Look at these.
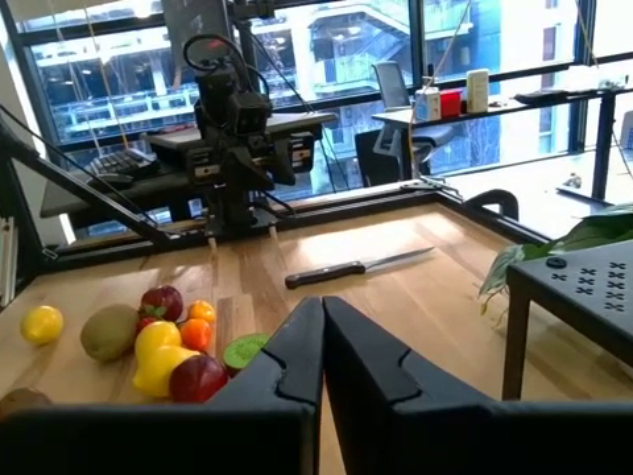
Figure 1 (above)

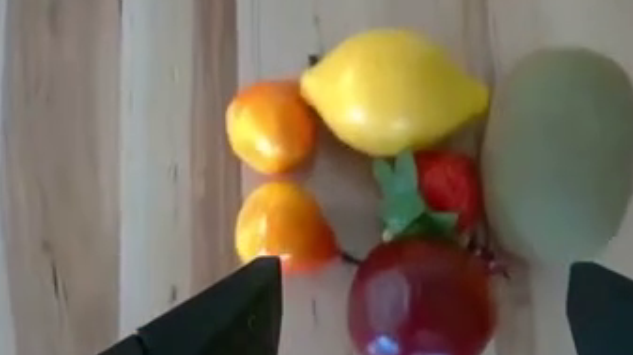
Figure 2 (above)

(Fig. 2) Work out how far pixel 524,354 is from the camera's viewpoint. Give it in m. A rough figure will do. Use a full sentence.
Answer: The z-distance from the camera to pixel 524,354 is 0.2 meters.
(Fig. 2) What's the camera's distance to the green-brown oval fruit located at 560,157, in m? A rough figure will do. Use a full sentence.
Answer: The green-brown oval fruit located at 560,157 appears at a camera distance of 0.2 meters.
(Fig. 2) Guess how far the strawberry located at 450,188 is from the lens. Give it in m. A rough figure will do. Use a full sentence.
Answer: Measured from the camera, the strawberry located at 450,188 is 0.2 meters away.
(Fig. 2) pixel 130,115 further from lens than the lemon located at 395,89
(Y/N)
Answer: Y.
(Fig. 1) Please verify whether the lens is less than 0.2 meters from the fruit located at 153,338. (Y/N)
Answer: N.
